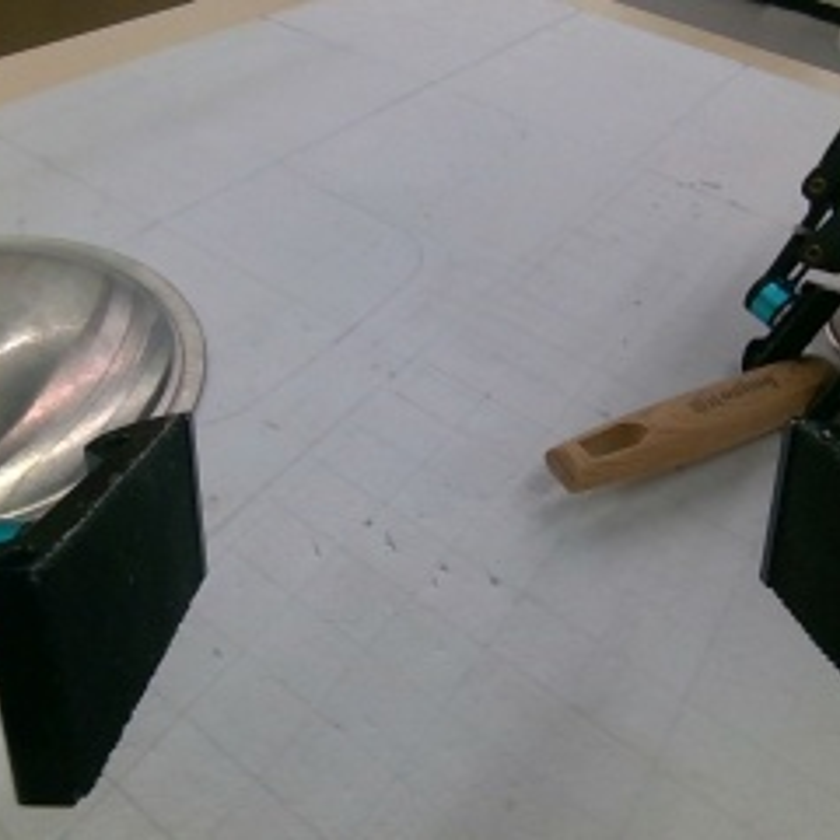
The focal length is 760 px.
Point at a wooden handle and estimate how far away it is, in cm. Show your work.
Pixel: (722, 414)
Endpoints: (684, 397), (705, 457)
Size in the image = √((705 - 684)² + (457 - 397)²) = 64 px
Actual size ≈ 2.0 cm
Distance = focal length · actual size / size in the image = 760 · 2.0 / 64 = 23.8 cm
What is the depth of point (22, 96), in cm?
37.5
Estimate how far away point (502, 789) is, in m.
0.173
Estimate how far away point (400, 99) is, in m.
0.413
